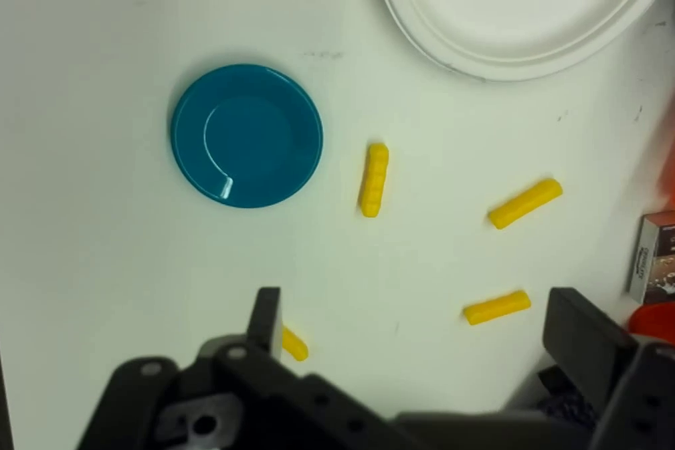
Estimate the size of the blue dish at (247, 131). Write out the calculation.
Actual size ≈ 9.8 cm
Edges: (170, 136), (322, 136)
Size in pixels = 322 - 170 = 152 px
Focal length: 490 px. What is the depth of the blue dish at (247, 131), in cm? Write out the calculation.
Distance = focal length * actual size / size in pixels = 490 * 9.8 / 152 = 31.6 cm
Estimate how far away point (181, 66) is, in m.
0.307
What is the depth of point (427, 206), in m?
0.369
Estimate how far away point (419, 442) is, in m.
0.079
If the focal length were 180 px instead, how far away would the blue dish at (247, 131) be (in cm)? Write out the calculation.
Distance = focal length * actual size / size in pixels = 180 * 9.8 / 152 = 11.6 cm
